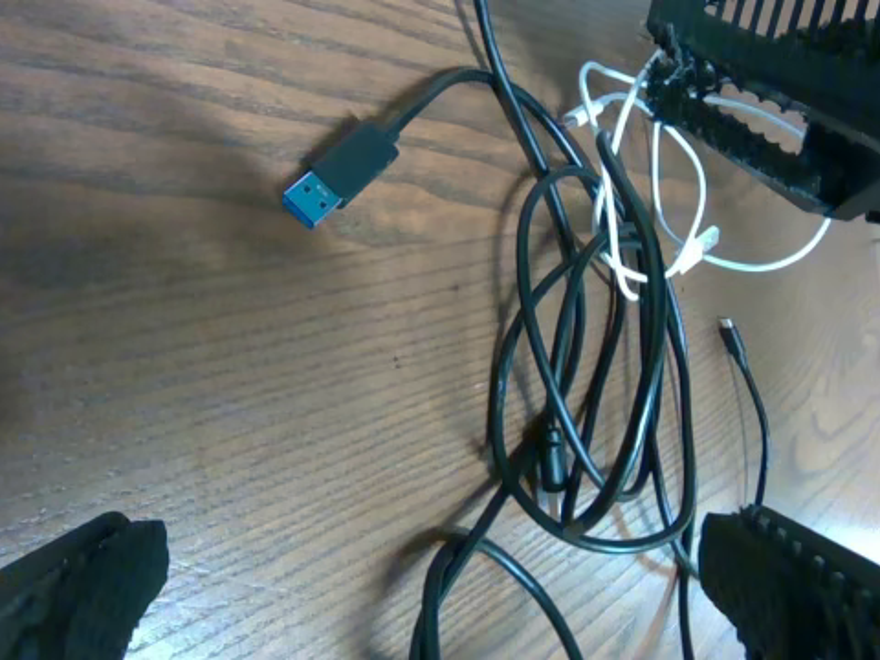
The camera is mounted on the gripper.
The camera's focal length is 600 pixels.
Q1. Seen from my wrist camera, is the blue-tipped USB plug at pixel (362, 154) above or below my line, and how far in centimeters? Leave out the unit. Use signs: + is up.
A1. 4.1

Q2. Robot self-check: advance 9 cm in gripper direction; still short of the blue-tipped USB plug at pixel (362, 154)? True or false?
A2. true

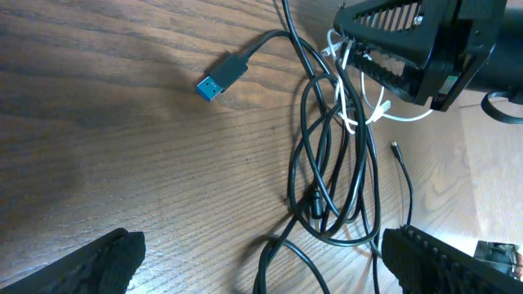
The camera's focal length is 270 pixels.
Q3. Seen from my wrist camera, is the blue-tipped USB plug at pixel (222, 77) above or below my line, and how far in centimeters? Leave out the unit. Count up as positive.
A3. 3.7

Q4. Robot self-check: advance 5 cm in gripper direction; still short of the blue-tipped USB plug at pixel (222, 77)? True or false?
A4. true

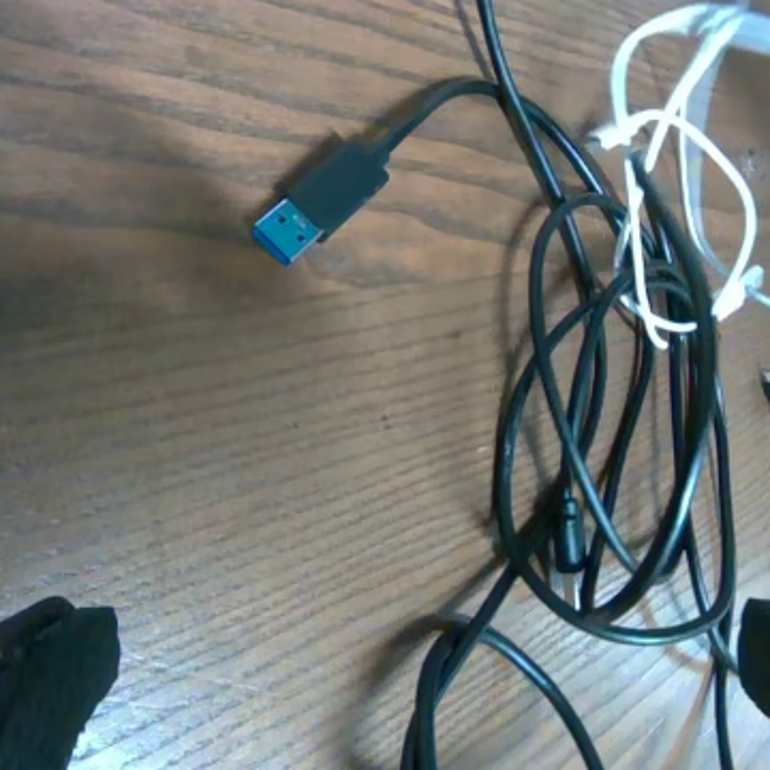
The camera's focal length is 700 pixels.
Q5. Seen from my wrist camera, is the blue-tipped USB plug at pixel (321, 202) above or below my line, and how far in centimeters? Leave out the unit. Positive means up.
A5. 3.7

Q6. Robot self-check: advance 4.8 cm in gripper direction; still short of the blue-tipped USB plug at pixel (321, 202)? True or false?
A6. true

